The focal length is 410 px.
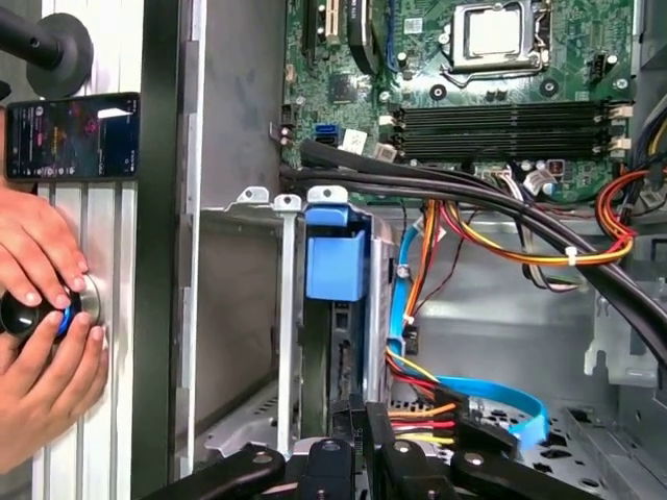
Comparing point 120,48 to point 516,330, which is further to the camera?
point 120,48

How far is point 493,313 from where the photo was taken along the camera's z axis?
0.312 metres

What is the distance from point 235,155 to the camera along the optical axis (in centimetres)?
26.7

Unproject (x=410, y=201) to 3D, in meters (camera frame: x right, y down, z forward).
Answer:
(0.057, -0.040, 0.310)

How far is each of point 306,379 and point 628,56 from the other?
29.8 cm

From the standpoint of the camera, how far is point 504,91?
0.954ft

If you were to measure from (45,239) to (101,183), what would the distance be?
7.1 cm

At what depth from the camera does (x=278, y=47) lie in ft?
1.067

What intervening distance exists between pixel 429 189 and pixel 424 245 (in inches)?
1.34

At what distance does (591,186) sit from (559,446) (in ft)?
0.562

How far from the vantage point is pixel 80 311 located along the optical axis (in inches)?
15.15

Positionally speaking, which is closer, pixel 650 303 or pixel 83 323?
pixel 650 303

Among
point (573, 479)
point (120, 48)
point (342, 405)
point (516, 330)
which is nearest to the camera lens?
point (342, 405)

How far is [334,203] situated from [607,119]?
8.47 inches

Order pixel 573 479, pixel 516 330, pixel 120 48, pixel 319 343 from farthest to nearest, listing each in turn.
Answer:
pixel 120 48
pixel 516 330
pixel 573 479
pixel 319 343

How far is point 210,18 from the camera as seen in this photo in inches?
9.14

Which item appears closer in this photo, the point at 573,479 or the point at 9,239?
the point at 573,479

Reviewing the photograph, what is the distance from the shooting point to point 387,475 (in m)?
0.101

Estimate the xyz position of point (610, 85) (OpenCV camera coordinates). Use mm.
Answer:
(188, -115, 277)

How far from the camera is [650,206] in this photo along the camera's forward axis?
10.47 inches

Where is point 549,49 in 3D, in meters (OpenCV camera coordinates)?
(0.150, -0.143, 0.284)

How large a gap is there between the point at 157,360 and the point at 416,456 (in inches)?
4.83

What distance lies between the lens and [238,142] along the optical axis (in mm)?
271
